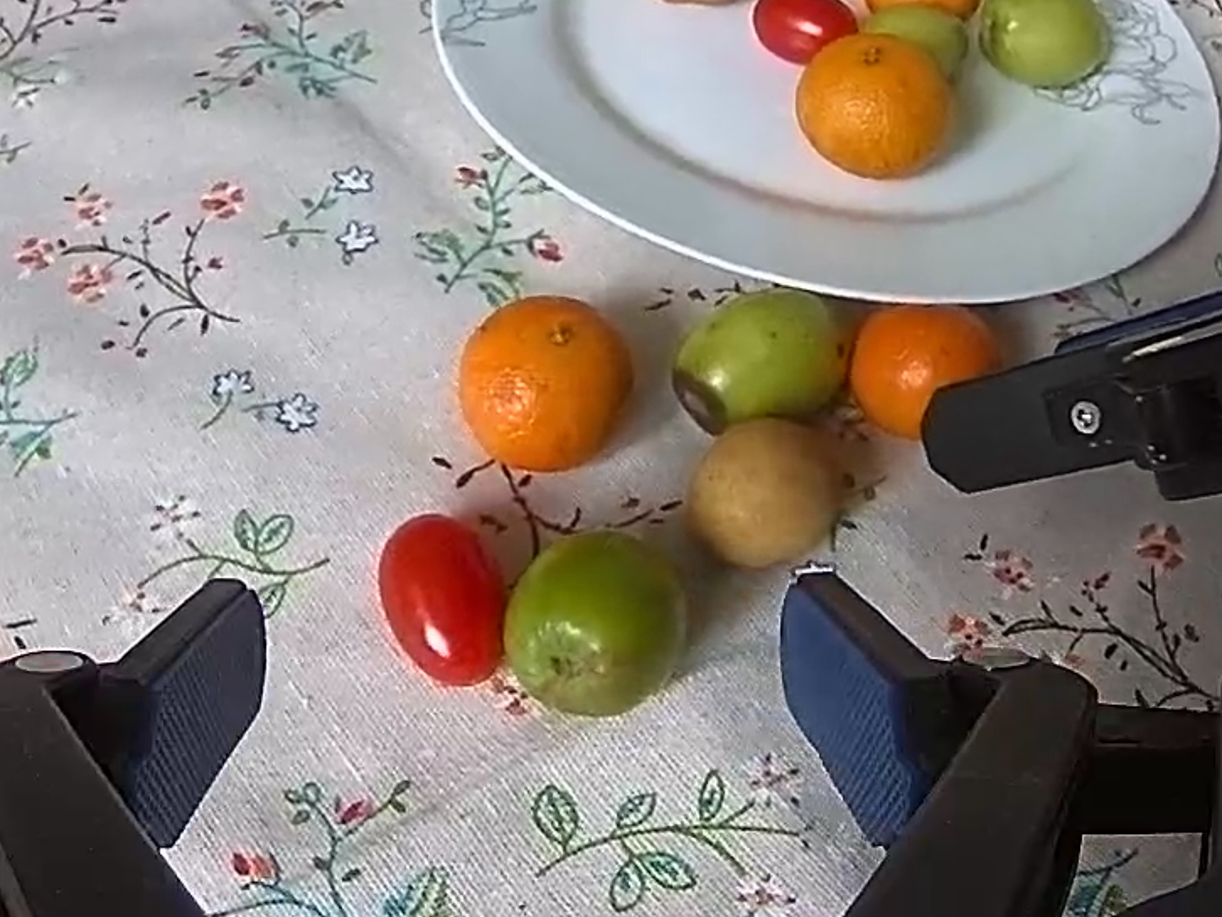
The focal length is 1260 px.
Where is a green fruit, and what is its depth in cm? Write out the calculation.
Position in the image: (595, 614)
Edges: (594, 531), (594, 715)
Apparent size = 715 - 531 = 184 px
Real size ≈ 2.9 cm
Distance from the camera = focal length × real size / apparent size = 1260 × 2.9 / 184 = 19.9 cm
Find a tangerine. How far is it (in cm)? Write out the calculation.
Position in the image: (548, 363)
Edges: (544, 297), (544, 472)
Apparent size = 472 - 297 = 175 px
Real size ≈ 3.2 cm
Distance from the camera = focal length × real size / apparent size = 1260 × 3.2 / 175 = 23.0 cm
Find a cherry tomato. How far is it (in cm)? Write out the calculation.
Position in the image: (437, 584)
Edges: (442, 516), (442, 683)
Apparent size = 683 - 516 = 167 px
Real size ≈ 2.9 cm
Distance from the camera = focal length × real size / apparent size = 1260 × 2.9 / 167 = 21.9 cm
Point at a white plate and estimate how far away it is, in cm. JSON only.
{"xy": [653, 113], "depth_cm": 29.4}
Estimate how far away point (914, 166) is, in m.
0.271
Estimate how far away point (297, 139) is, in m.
0.297
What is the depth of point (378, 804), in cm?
19.4
